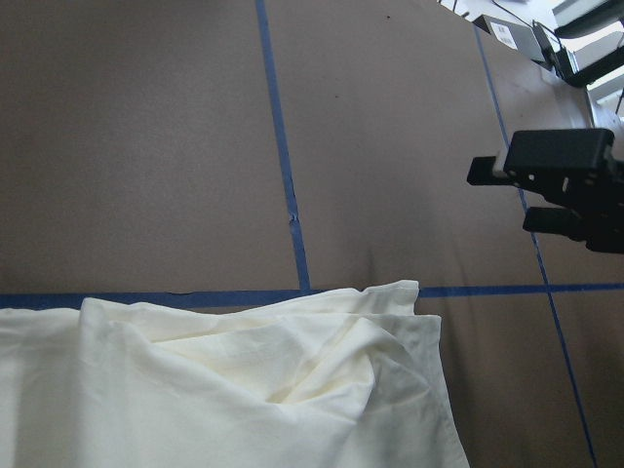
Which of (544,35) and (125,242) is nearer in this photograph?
(125,242)

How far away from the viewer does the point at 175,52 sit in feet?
1.066

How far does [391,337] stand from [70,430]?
0.768 feet

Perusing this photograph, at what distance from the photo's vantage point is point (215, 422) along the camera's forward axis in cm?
25.3

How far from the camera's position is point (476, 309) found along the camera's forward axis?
0.468 m

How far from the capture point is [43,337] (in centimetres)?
21.6

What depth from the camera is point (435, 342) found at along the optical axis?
40.0 centimetres

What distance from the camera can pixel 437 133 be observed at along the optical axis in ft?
1.724

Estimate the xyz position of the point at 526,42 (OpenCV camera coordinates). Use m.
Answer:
(0.438, -0.397, 0.925)

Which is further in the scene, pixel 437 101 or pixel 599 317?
pixel 599 317

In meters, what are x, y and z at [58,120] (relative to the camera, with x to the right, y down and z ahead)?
(-0.145, -0.066, 0.259)

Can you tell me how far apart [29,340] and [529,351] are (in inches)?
19.18

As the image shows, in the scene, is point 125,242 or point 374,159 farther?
point 374,159

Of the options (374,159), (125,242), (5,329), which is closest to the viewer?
(5,329)

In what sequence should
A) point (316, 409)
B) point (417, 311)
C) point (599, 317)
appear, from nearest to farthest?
point (316, 409) < point (417, 311) < point (599, 317)

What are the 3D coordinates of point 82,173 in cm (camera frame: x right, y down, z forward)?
(-13.1, -3.6, 25.8)

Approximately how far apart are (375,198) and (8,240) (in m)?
0.288

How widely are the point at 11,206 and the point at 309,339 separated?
192 mm

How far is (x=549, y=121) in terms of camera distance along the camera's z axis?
77.2 centimetres

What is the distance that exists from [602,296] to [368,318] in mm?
521

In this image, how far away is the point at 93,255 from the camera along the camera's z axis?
0.815ft

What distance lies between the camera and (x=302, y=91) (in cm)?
40.0
